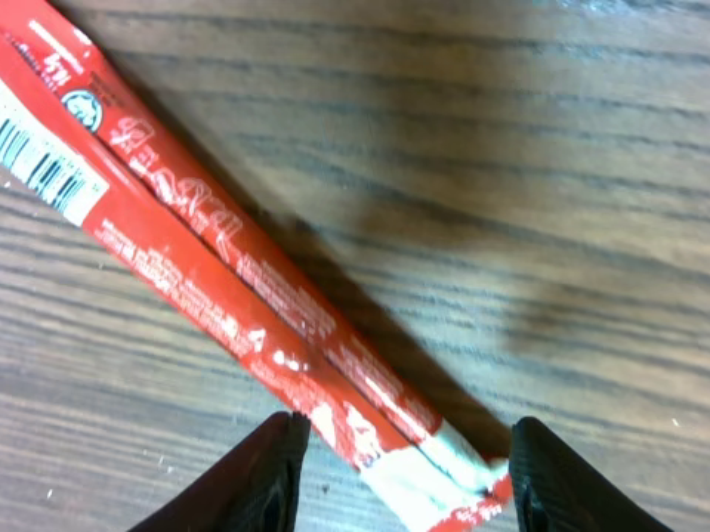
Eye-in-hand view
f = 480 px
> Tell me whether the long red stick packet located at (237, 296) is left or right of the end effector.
The answer is left.
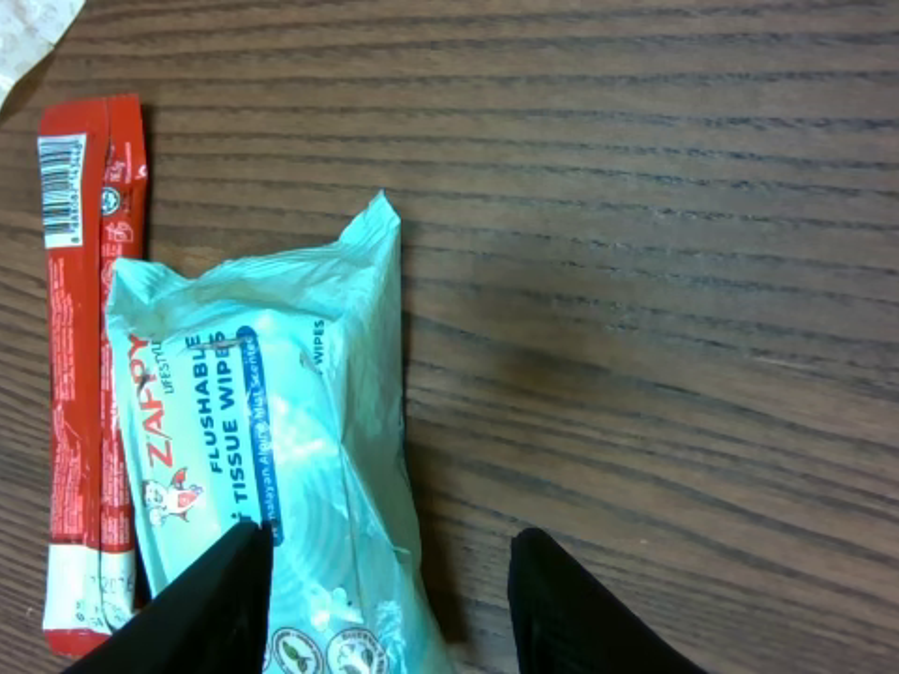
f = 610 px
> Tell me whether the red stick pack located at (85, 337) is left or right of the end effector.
The answer is left.
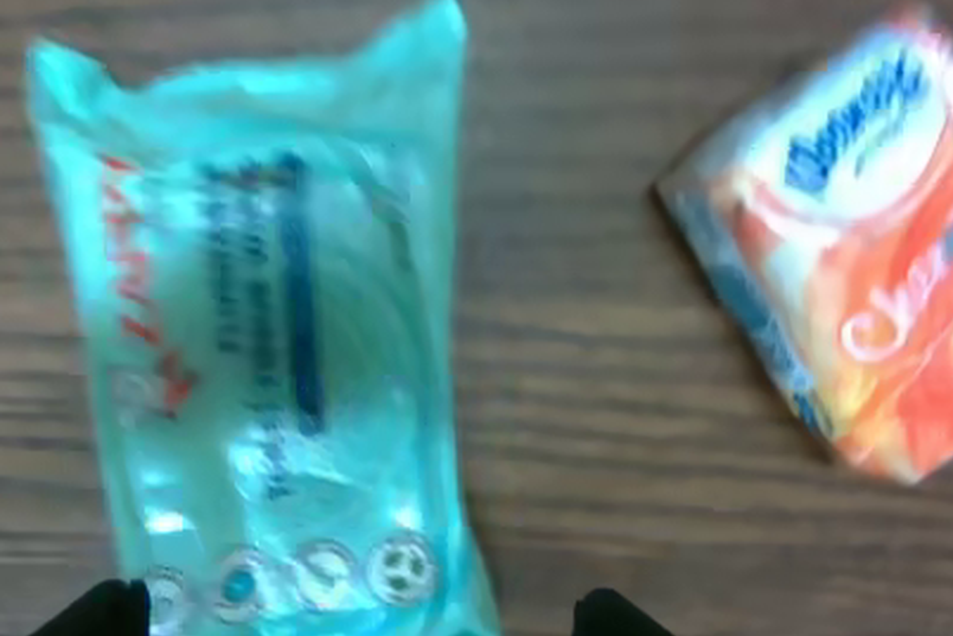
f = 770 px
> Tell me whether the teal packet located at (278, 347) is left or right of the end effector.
The answer is left.
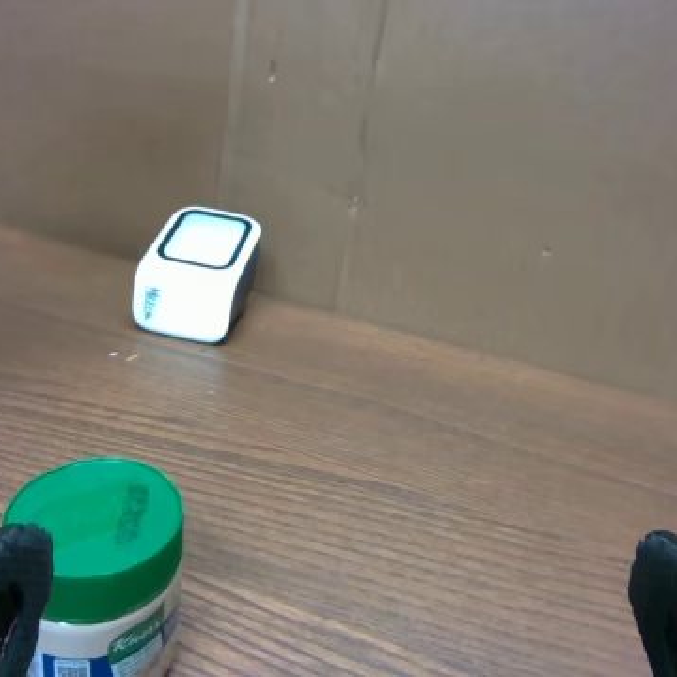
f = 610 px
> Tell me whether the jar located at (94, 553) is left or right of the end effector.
The answer is left.
